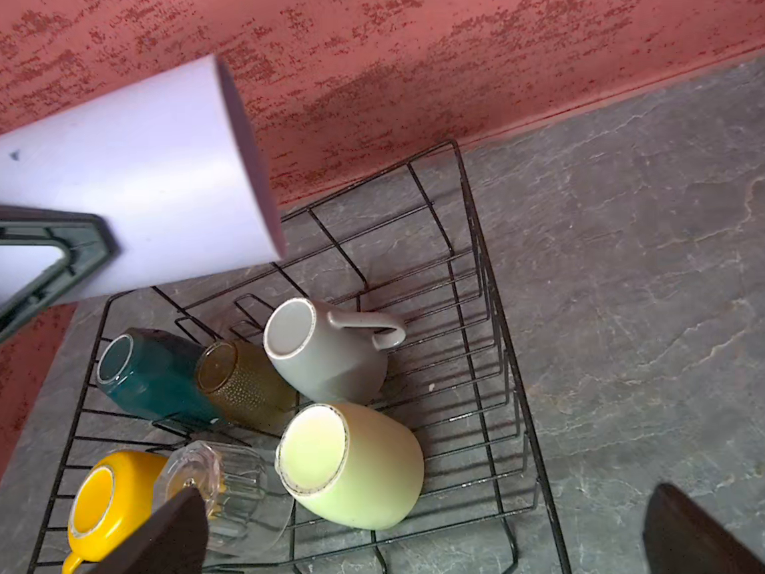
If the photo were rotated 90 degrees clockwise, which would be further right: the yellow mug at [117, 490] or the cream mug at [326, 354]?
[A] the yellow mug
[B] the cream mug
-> B
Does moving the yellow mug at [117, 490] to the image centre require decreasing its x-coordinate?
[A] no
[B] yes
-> A
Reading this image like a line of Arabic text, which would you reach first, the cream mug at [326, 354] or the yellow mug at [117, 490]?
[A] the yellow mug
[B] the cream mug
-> B
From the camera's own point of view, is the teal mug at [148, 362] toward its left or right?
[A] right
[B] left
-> B
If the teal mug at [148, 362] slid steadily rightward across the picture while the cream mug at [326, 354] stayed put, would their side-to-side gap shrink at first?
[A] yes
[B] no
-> A
